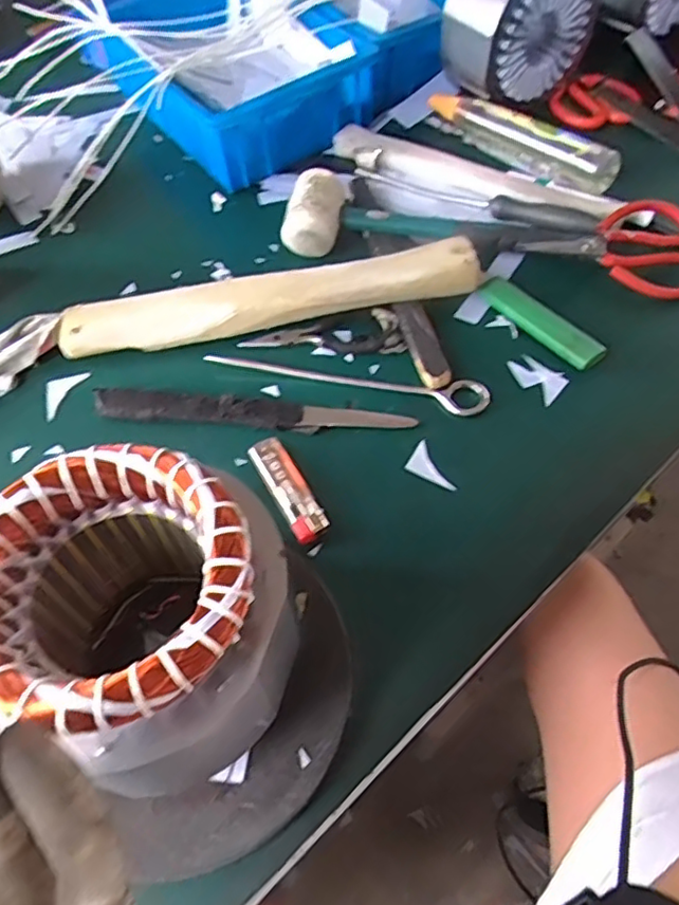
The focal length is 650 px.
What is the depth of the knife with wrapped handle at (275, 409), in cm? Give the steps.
Edge pixels: (95, 403), (418, 422)
Physical size ≈ 24.7 cm
Apparent size = sqrt((418 - 95)^2 + (422 - 403)^2) = 324 px
Distance from the camera = focal length * physical size / apparent size = 650 * 24.7 / 324 = 49.6 cm
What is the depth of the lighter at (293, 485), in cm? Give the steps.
Edge pixels: (260, 440), (318, 539)
Physical size ≈ 8.1 cm
Apparent size = sqrt((318 - 260)^2 + (539 - 440)^2) = 115 px
Distance from the camera = focal length * physical size / apparent size = 650 * 8.1 / 115 = 45.8 cm
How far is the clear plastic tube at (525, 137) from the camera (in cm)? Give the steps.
Edge pixels: (427, 103), (617, 175)
Physical size ≈ 20.7 cm
Apparent size = sqrt((617 - 427)^2 + (175 - 103)^2) = 203 px
Distance from the camera = focal length * physical size / apparent size = 650 * 20.7 / 203 = 66.3 cm
